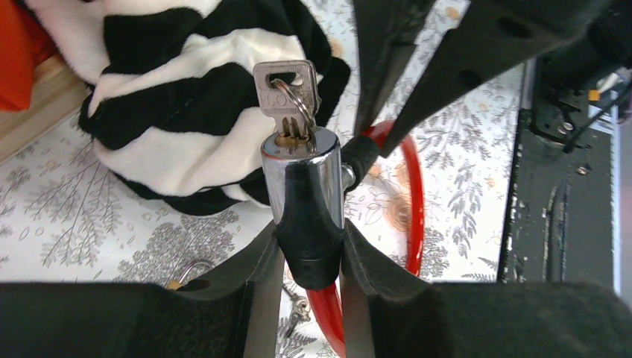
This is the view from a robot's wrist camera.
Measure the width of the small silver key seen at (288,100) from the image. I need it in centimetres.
1.8 cm or so.
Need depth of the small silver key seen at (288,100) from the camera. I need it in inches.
I'd say 3.8 in.
